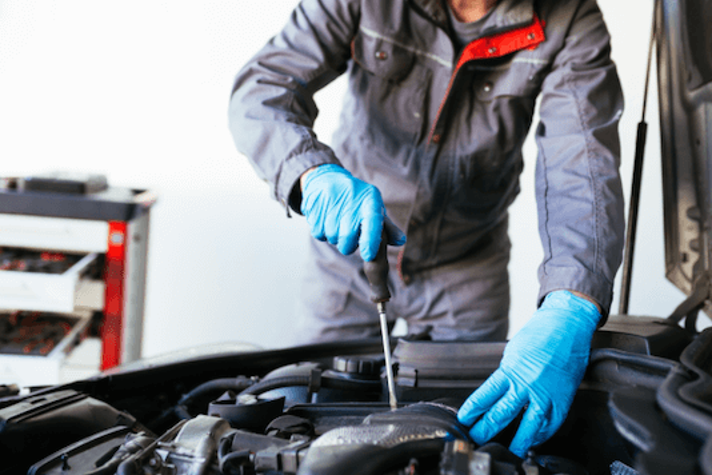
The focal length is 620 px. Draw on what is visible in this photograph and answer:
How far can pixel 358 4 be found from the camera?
4.64 ft

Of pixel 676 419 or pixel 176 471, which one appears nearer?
pixel 676 419

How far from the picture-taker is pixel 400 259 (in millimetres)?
1626

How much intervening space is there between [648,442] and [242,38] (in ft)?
8.09

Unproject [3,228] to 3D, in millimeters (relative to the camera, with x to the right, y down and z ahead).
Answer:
(-1121, -28, 1973)

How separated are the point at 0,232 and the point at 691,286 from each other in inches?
77.6

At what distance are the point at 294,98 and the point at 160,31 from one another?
1.62m

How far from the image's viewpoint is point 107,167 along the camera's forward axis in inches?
109

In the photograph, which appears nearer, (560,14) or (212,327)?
(560,14)

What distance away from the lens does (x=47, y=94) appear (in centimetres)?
271

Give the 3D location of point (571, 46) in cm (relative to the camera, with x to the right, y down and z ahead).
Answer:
(48, -43, 137)

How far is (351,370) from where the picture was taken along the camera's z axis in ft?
3.49

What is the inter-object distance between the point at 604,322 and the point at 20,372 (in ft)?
5.49

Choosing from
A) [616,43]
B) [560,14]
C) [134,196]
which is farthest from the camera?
[616,43]

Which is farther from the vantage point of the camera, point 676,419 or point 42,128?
point 42,128

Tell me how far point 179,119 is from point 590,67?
1900mm

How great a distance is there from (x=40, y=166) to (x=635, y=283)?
8.85ft

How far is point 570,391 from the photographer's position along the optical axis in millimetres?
952

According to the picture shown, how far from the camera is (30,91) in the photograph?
107 inches

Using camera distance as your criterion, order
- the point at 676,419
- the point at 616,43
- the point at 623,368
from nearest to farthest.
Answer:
the point at 676,419
the point at 623,368
the point at 616,43

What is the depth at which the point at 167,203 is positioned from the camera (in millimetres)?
2804

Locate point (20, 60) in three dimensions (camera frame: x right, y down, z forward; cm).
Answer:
(-145, -77, 269)

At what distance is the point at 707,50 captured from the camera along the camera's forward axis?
121 cm
